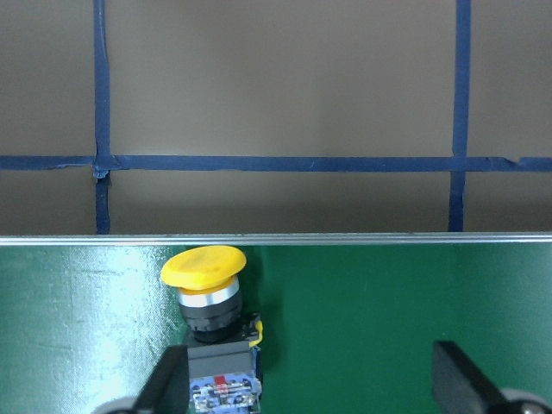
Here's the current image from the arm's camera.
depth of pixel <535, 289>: 21.1 centimetres
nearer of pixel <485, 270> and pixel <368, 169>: Pixel <485, 270>
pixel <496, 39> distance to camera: 26.8 centimetres
